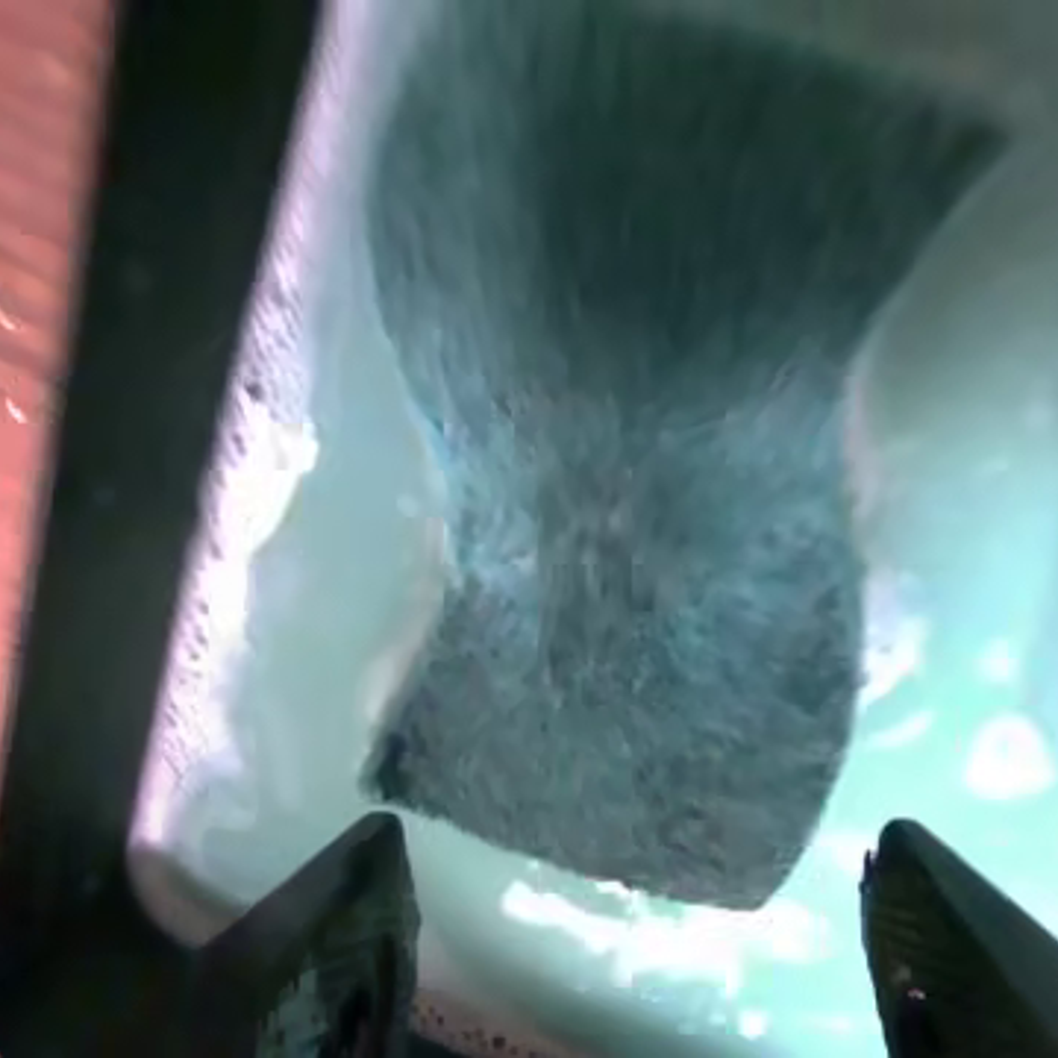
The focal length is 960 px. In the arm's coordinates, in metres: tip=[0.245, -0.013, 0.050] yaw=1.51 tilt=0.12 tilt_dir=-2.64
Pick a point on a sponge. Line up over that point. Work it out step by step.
Sponge: at (618, 559)
Spot straight below the gripper: (646, 682)
Offset right in the image ≈ -0.004 m
Offset up in the image ≈ 0.017 m
Image right, in the arm's axes = (cos(yaw), sin(yaw)) = (cos(1.51), sin(1.51)) = (0.061, 0.998)
Image up, in the arm's axes = (-sin(yaw), cos(yaw)) = (-0.998, 0.061)
Move = offset right · image right + offset up · image up = -0.004 · (0.061, 0.998) + 0.017 · (-0.998, 0.061) = (-0.017, -0.003) m
Goal = tip + move = (0.245, -0.013) + (-0.017, -0.003) = (0.228, -0.016) m
Length of the move = √((-0.017)² + (-0.003)²) = 0.017 m
Lined up before moving (within 0.02 m)? 0.017 < 0.02, so yes
